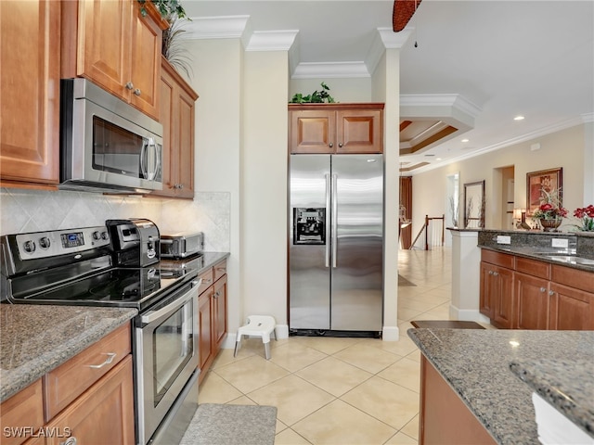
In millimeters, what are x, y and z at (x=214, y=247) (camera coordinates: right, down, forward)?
(-759, 227, 2803)

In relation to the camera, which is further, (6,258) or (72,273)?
(72,273)

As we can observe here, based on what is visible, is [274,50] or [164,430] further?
[274,50]

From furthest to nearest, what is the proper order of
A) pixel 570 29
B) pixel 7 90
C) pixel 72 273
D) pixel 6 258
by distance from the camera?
pixel 570 29 > pixel 72 273 > pixel 6 258 > pixel 7 90

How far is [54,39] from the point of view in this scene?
1175mm

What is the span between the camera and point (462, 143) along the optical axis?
7004 mm

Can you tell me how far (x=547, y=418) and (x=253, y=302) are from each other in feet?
9.17

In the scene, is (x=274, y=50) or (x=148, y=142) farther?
(x=274, y=50)

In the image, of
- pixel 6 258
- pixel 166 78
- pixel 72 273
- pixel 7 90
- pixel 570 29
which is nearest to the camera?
pixel 7 90

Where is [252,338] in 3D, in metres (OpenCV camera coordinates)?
(-0.44, 1.15, 3.01)

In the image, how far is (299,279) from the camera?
3014 mm

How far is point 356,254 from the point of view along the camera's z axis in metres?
2.96

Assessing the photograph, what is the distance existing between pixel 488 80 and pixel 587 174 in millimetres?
2789

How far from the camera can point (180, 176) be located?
249 centimetres

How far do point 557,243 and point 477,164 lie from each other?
5.70 metres

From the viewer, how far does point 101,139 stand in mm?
1357

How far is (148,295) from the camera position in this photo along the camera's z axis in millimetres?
1336

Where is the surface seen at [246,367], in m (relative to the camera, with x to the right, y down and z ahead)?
(-0.41, 1.18, 2.47)

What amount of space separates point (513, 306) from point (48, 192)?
379 cm

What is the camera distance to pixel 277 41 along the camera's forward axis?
2953 millimetres

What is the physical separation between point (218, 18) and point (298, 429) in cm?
325

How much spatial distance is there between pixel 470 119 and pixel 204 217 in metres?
4.43

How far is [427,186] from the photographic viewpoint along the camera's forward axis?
1100 cm
